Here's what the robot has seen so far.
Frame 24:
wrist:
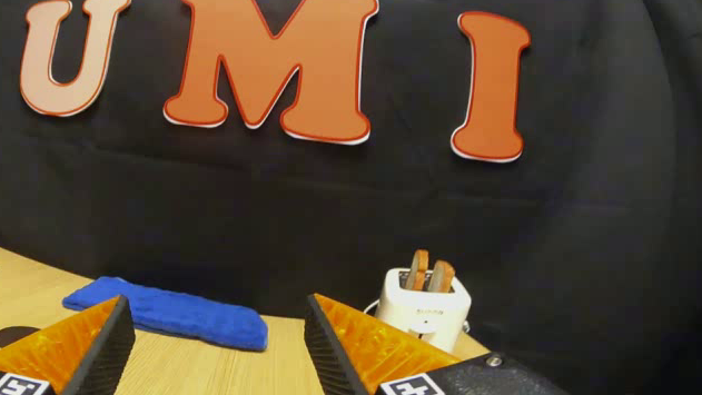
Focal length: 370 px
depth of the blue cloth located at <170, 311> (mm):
505
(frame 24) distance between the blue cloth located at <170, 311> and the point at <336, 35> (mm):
583
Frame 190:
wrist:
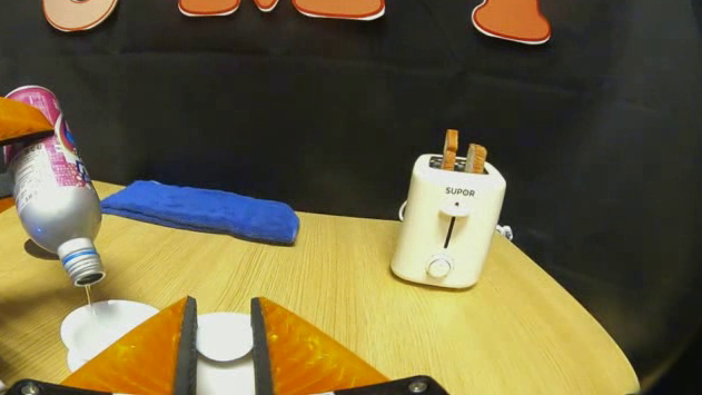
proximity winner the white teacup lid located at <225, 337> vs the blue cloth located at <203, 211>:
white teacup lid
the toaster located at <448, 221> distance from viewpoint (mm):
392
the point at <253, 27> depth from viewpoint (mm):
501
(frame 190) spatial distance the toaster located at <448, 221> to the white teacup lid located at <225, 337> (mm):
315
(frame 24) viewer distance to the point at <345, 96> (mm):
545
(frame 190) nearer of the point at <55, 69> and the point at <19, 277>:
point at <19, 277>
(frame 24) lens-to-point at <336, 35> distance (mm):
525
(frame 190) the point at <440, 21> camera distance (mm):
474
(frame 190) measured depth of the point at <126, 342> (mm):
97
